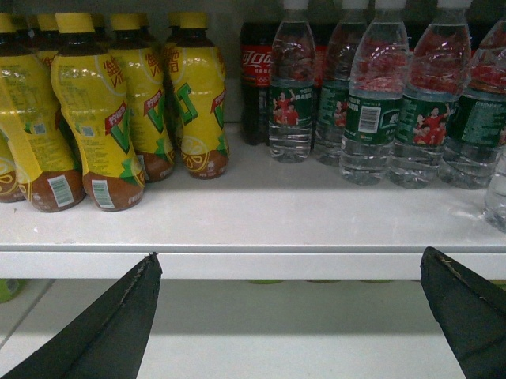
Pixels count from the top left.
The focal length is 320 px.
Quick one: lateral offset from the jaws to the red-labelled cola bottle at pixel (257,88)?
0.9 cm to the left to line up with the red-labelled cola bottle at pixel (257,88).
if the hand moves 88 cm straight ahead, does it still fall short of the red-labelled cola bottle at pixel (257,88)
No
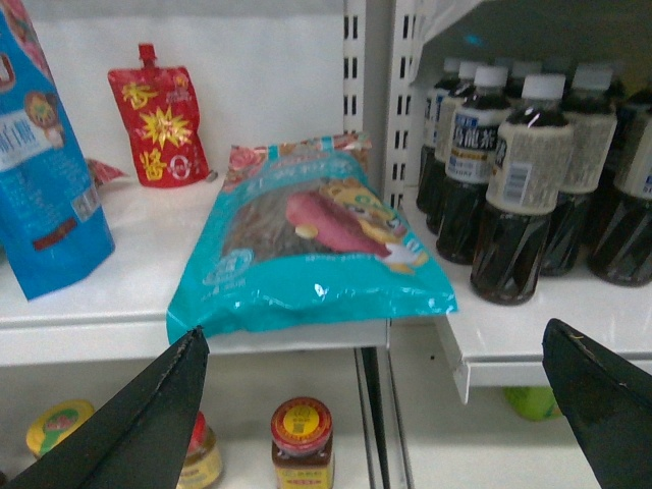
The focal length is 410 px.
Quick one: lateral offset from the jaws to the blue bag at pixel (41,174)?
24.3 cm to the left to line up with the blue bag at pixel (41,174).
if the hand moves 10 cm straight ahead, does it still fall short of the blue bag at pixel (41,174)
Yes
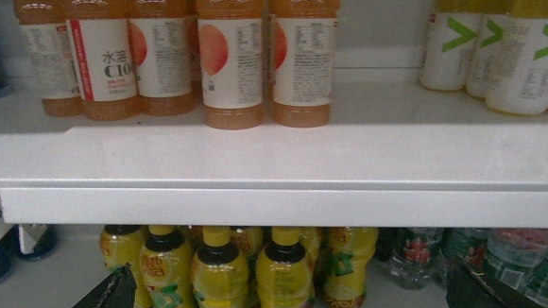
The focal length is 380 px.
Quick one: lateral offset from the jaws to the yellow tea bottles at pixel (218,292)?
4.6 cm to the left to line up with the yellow tea bottles at pixel (218,292).
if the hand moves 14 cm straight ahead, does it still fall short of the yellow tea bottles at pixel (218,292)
Yes
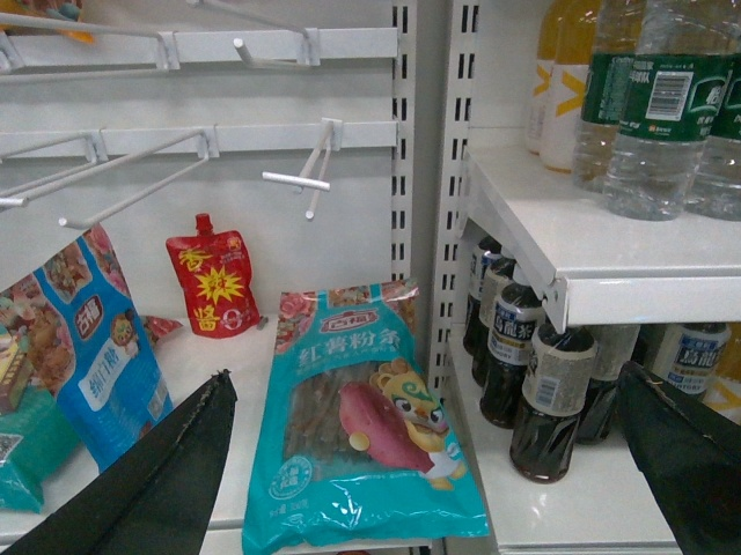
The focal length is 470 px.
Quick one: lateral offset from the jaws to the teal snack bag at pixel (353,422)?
3.2 cm to the left to line up with the teal snack bag at pixel (353,422).
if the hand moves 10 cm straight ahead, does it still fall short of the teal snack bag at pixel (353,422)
Yes
